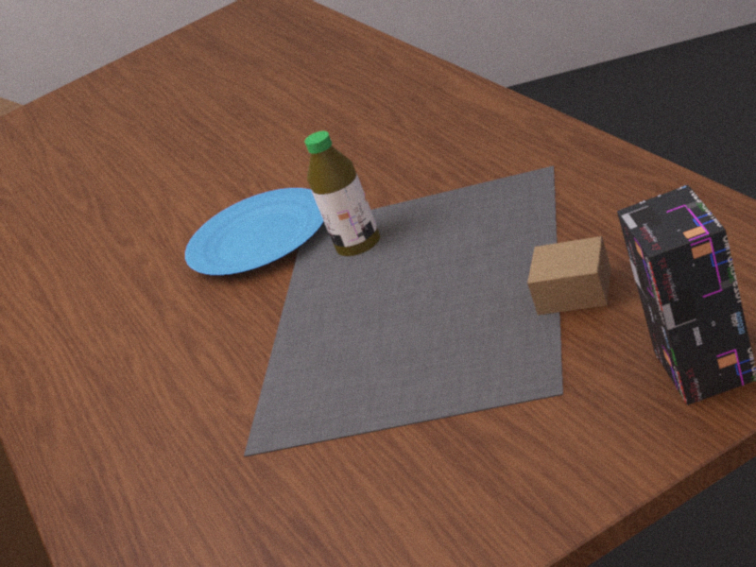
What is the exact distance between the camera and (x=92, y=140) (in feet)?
7.247

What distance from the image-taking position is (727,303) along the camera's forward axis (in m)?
1.120

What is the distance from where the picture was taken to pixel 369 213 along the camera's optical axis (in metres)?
1.578

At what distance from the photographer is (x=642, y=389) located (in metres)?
1.208

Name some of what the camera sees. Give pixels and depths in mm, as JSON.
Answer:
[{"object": "box", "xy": [689, 293], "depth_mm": 1109}]

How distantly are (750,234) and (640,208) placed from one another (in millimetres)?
259

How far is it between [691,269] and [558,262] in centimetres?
26.2

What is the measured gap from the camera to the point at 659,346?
1.204m

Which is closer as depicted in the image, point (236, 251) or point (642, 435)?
point (642, 435)

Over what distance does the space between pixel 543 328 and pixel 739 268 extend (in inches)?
8.13

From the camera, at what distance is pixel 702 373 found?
3.785ft

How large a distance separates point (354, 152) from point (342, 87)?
0.246m

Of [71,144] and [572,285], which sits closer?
[572,285]

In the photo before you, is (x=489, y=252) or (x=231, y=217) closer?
(x=489, y=252)

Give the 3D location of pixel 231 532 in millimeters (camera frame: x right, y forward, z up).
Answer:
(-139, 1230, -237)

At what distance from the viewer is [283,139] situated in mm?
1952

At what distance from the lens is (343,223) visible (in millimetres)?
1562

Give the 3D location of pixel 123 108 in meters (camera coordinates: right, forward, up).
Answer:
(-0.451, 2.290, 0.311)
